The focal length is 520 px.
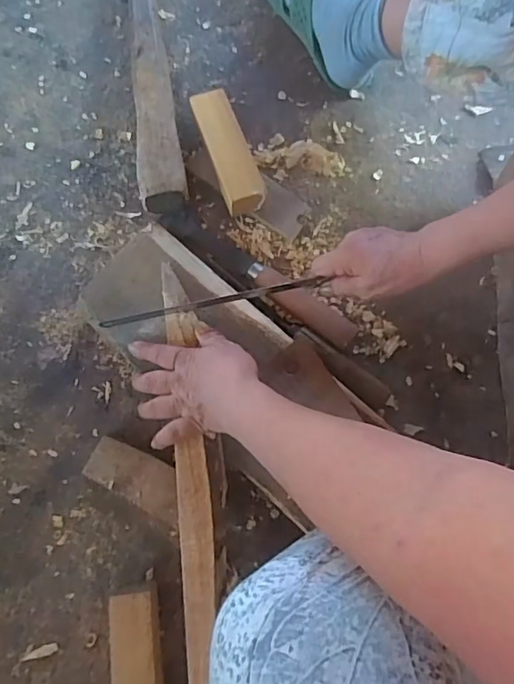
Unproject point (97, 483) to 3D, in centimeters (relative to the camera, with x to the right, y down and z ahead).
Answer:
(-16.5, 14.0, 55.3)

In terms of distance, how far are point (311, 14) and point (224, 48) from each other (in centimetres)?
12.5

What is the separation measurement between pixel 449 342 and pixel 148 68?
0.483 metres

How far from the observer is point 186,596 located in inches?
18.77

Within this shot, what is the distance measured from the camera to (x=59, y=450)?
0.557 m

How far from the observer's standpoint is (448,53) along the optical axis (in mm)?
490

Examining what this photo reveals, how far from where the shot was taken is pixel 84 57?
2.145ft

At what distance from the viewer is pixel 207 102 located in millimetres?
589

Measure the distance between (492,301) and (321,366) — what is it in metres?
0.235

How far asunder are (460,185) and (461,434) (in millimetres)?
306

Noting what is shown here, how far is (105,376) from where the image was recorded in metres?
0.573

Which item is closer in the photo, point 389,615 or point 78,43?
point 389,615

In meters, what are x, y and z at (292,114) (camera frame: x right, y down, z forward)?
(0.046, -0.302, 0.646)

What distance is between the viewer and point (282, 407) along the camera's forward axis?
14.64 inches

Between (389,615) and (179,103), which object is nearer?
(389,615)

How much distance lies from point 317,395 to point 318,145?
32.5 cm

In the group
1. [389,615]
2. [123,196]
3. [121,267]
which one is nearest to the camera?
[389,615]

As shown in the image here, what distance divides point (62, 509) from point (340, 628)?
0.377m

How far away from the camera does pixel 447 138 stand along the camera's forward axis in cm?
65.2

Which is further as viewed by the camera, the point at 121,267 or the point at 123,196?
the point at 123,196

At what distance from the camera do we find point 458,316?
600 millimetres

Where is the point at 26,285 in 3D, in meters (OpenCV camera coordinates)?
(-0.264, -0.070, 0.591)

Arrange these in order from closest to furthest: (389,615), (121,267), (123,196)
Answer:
(389,615)
(121,267)
(123,196)
